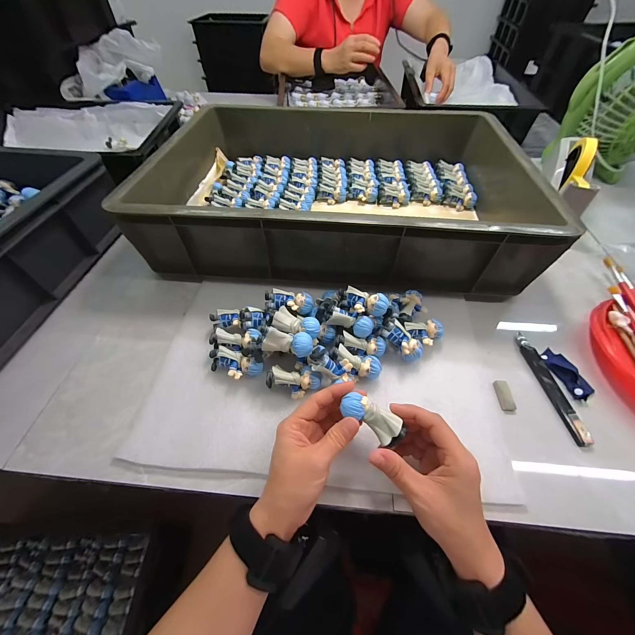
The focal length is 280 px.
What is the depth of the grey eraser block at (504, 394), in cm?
33.0
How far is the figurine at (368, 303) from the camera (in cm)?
35.0
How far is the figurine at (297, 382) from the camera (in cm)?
32.5
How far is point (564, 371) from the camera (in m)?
0.336
